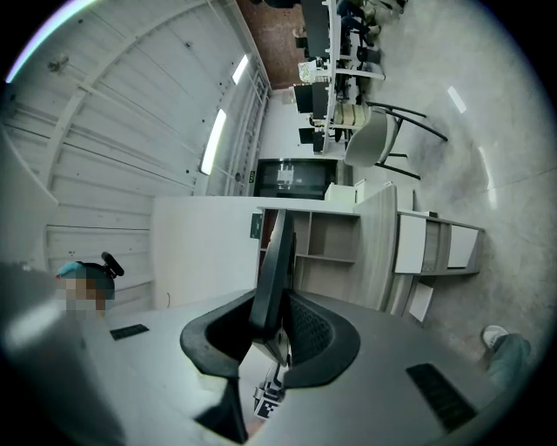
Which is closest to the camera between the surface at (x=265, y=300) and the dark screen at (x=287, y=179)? The surface at (x=265, y=300).
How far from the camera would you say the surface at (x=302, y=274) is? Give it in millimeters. 821 mm.
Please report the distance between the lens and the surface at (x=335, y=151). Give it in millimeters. 2956 mm.
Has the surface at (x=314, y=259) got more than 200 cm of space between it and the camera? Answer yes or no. No.
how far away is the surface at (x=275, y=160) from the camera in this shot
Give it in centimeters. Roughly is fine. 340 cm.
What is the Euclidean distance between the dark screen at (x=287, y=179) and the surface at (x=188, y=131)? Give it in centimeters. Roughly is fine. 242 cm.
